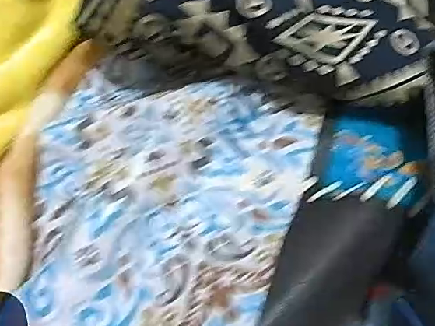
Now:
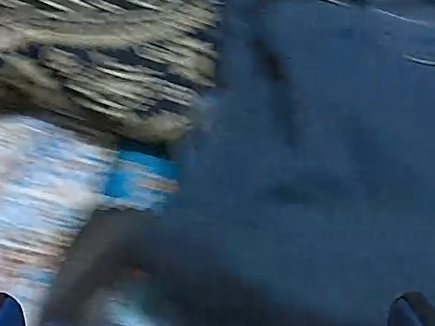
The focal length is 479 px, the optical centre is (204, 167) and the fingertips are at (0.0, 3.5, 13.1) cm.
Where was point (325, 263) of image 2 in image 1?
out of view
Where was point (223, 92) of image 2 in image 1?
out of view
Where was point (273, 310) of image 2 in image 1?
out of view
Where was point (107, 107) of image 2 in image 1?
[316, 62]
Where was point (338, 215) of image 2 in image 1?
out of view
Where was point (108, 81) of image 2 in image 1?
[311, 27]
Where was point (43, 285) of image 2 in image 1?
[254, 315]
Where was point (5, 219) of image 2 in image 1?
[193, 224]
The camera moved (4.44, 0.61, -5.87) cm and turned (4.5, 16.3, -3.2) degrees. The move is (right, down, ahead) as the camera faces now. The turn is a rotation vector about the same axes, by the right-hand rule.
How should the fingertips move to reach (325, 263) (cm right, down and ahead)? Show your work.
In image 1: out of view, so can't triangulate
Estimated depth ~ 19.4 cm
Right of the camera ~ 5.1 cm
Down from the camera ~ 4.1 cm
From the fingertips = (right, down, depth) - fingertips = (5.1, 4.1, 19.4) - (0.0, 3.5, 13.1) = (5.1, 0.6, 6.3) cm
Between the fingers? no
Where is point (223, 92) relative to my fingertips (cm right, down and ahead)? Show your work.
In image 1: out of view, so can't triangulate
Estimated depth ~ 23.7 cm
Right of the camera = (x - centre x) * depth / focal length = (223 - 204) * 23.7 / 479 = 0.9 cm
Down from the camera = (y - centre y) * depth / focal length = (92 - 167) * 23.7 / 479 = -3.7 cm
From the fingertips = (right, down, depth) - fingertips = (0.9, -3.7, 23.7) - (0.0, 3.5, 13.1) = (0.9, -7.2, 10.6) cm
Between the fingers? no
